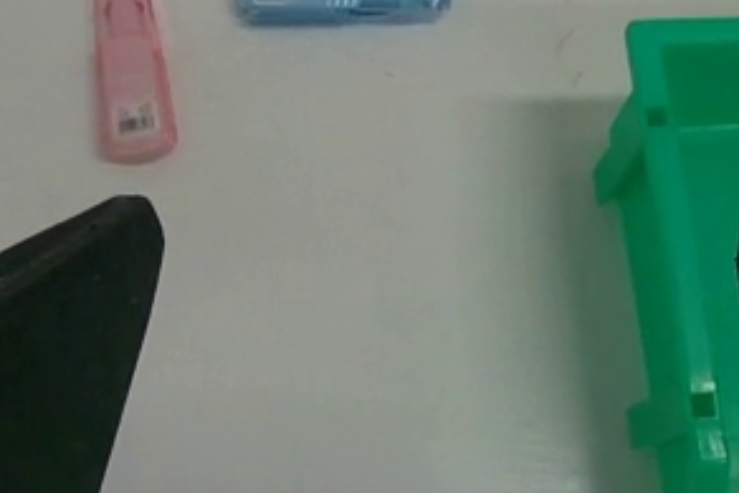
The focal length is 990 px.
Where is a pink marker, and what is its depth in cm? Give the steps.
Pixel: (130, 56)
Edge pixels: (97, 64), (165, 60)
Apparent span = √((165 − 97)² + (64 − 60)²) = 68 px
Physical span ≈ 2.5 cm
Depth = focal length × physical span / apparent span = 990 × 2.5 / 68 = 36.4 cm
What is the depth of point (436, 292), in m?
0.362
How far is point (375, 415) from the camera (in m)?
0.342
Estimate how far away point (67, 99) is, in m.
0.379
